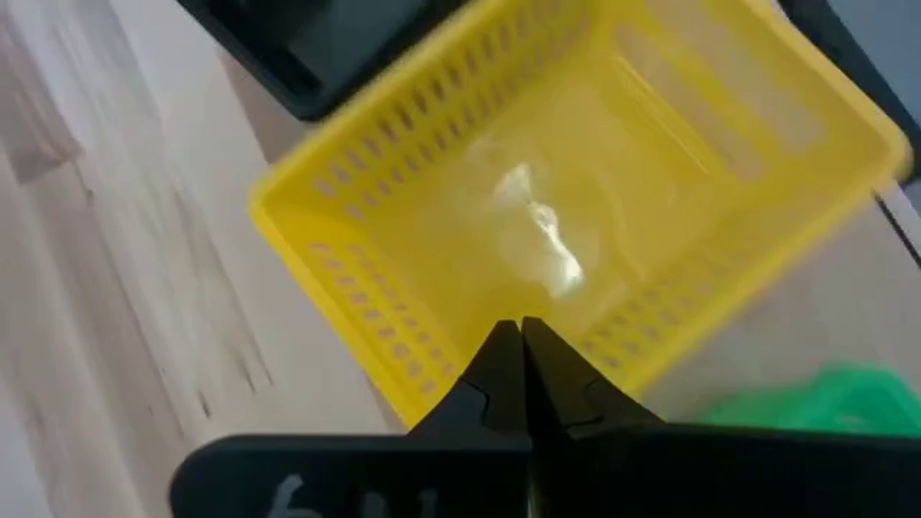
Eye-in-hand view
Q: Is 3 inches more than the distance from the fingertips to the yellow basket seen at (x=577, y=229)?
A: no
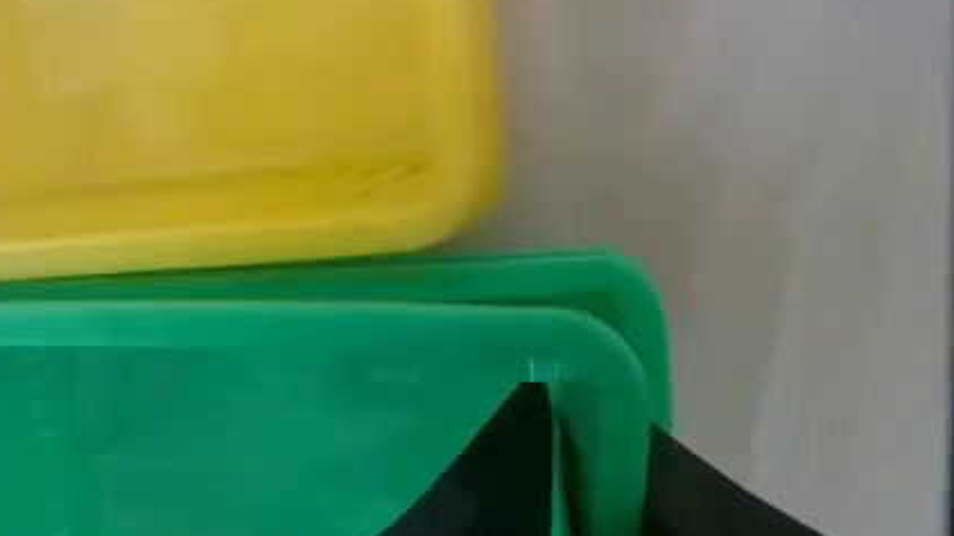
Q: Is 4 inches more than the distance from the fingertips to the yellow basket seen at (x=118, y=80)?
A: no
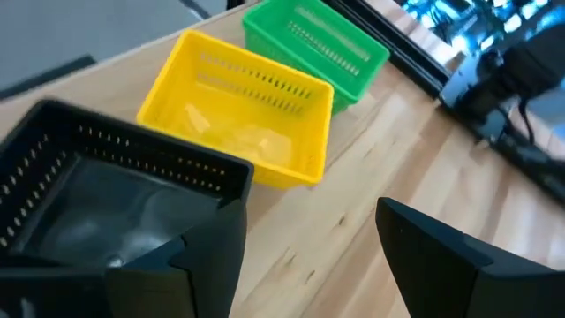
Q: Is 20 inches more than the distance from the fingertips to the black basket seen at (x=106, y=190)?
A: yes
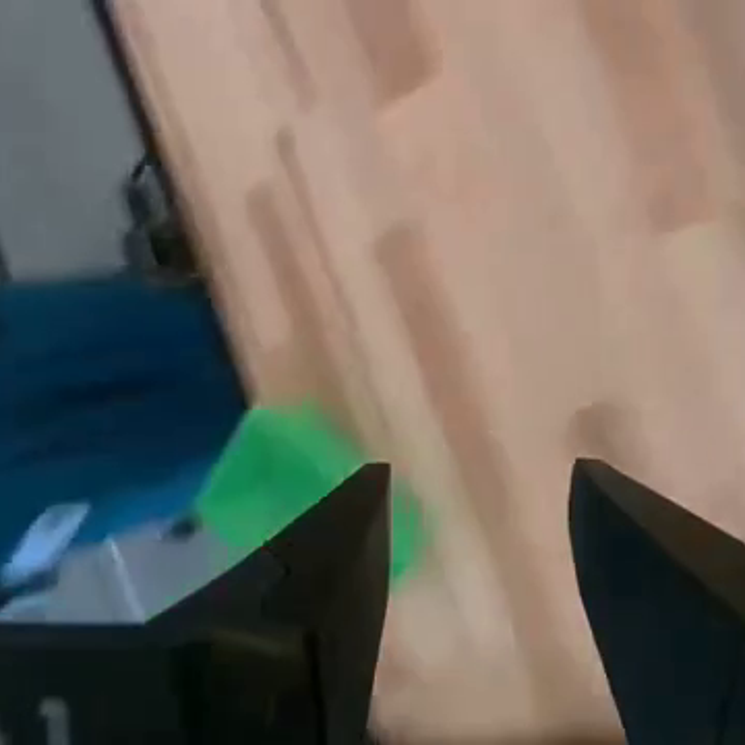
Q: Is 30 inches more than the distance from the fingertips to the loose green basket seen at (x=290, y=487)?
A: yes
